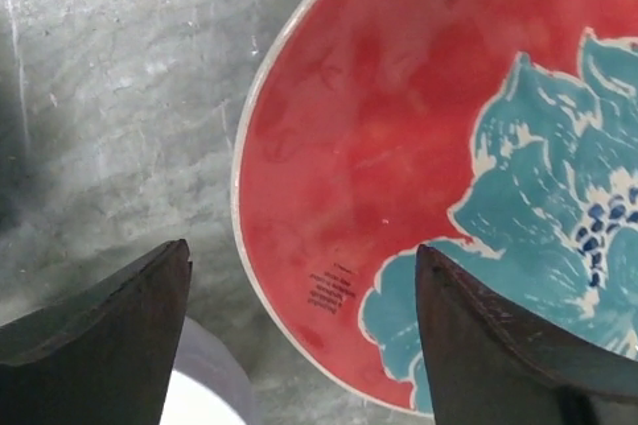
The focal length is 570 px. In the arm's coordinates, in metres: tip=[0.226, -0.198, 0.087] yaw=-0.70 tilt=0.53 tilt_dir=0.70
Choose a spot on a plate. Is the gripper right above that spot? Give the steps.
Plate: pixel (540, 103)
Going straight down, the gripper lands at: (291, 182)
Error right in the picture ~ 0.091 m
Error up in the picture ~ 0.026 m
Picture right, in the arm's axes = (cos(yaw), sin(yaw)) = (cos(-0.70), sin(-0.70)) = (0.765, -0.644)
Picture up, in the arm's axes = (-sin(yaw), cos(yaw)) = (0.644, 0.765)
Move = error right * picture right + error up * picture up = 0.091 * (0.765, -0.644) + 0.026 * (0.644, 0.765) = (0.086, -0.039) m
Goal = tip + move = (0.226, -0.198) + (0.086, -0.039) = (0.312, -0.237) m
Length of the move = sqrt(0.086**2 + (-0.039)**2) = 0.094 m
Lined up (within 0.02 m)? 0.094 >= 0.02, so no
